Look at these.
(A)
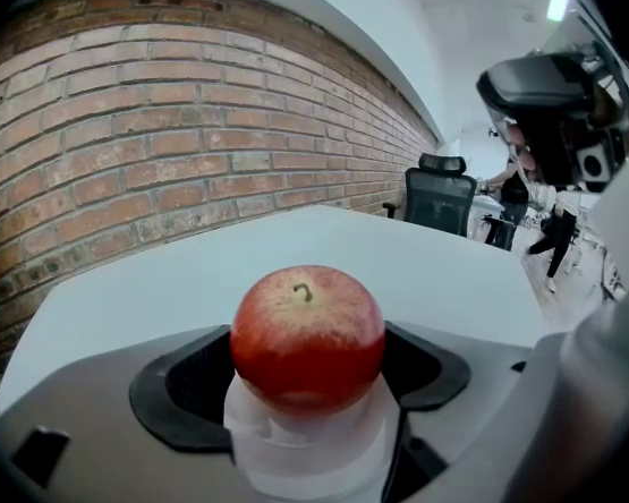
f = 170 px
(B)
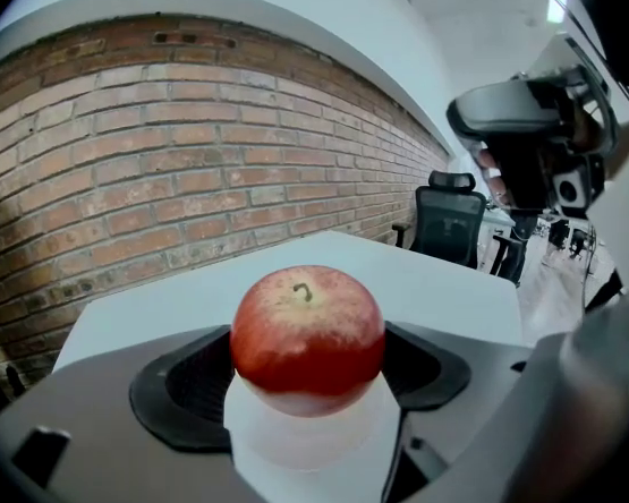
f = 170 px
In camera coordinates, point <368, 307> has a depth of 6.7cm.
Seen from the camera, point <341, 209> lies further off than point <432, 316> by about 46.1cm.
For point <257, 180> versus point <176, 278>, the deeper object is point <257, 180>.
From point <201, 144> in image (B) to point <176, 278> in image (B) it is 32.6cm.
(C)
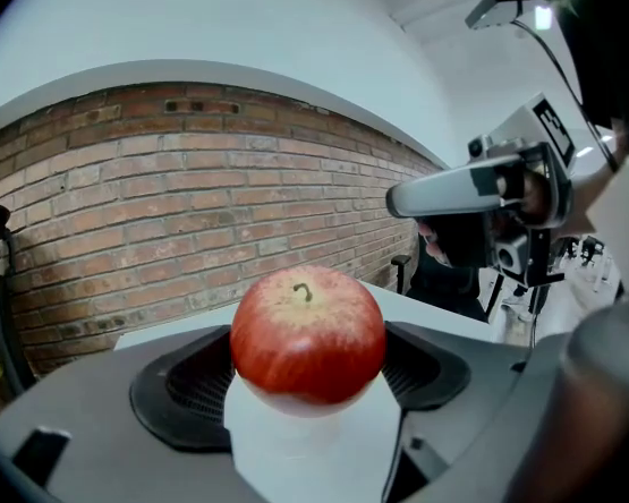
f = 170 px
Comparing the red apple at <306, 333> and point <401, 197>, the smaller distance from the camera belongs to the red apple at <306, 333>.
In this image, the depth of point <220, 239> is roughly 45.7cm.
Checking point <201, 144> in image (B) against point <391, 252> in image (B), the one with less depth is point <201, 144> in image (B).
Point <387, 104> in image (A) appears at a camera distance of 77.3cm.
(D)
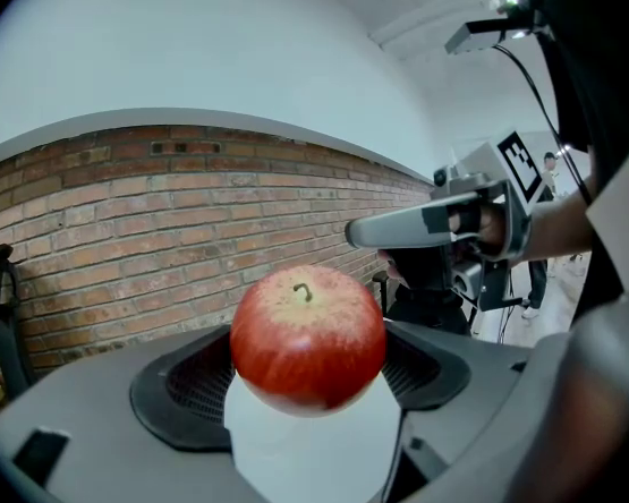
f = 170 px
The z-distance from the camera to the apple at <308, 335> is 5.5cm.
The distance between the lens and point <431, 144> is 187.7cm.
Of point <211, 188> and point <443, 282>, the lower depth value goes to point <443, 282>.
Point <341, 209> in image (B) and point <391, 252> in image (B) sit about 31.6cm from each other.
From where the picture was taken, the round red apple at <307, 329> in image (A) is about 7.0cm away.
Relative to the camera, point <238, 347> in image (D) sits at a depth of 6.0cm.
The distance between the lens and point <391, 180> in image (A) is 105.0cm.
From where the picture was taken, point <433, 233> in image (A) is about 33.9cm away.
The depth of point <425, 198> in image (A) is 106.4cm.
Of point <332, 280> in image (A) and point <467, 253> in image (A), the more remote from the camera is point <467, 253> in image (A).
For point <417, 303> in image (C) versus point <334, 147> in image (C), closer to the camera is point <417, 303> in image (C).
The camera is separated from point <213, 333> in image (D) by 6.5cm.
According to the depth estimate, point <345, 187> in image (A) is 70.2cm from the camera.
